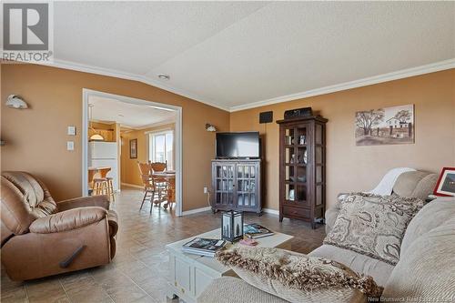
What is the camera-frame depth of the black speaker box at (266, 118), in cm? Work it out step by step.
Edge pixels: (258, 117), (273, 117)
Actual size across the view ≈ 29.2 cm
Size in pixels = 273 - 258 = 15 px
Focal length ≈ 230 px
Distance = focal length × actual size / size in pixels = 230 × 29.2 / 15 = 447.7 cm
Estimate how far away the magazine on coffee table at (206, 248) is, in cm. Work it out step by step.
Edge pixels: (183, 244), (220, 248)
Actual size across the view ≈ 28.9 cm
Size in pixels = √((220 - 183)² + (248 - 244)²) = 37 px
Distance = focal length × actual size / size in pixels = 230 × 28.9 / 37 = 179.6 cm
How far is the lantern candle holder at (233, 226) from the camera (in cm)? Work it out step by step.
Edge pixels: (232, 210), (232, 242)
Actual size across the view ≈ 26.5 cm
Size in pixels = 242 - 210 = 32 px
Distance = focal length × actual size / size in pixels = 230 × 26.5 / 32 = 190.5 cm
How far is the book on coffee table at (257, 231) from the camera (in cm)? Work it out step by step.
Edge pixels: (243, 232), (273, 232)
Actual size across the view ≈ 27.6 cm
Size in pixels = 273 - 243 = 30 px
Distance = focal length × actual size / size in pixels = 230 × 27.6 / 30 = 211.6 cm
